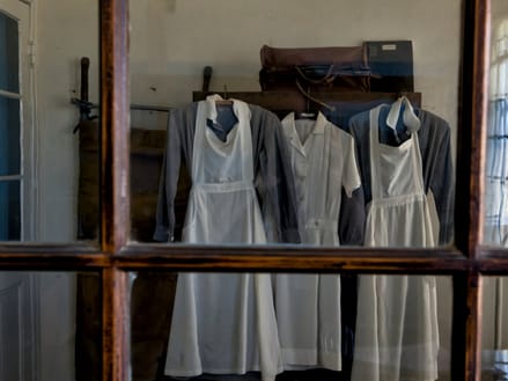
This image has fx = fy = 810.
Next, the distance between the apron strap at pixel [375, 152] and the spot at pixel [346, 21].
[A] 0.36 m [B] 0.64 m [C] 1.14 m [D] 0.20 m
B
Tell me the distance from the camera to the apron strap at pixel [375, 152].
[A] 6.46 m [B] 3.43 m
B
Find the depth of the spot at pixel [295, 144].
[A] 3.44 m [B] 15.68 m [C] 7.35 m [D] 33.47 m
A
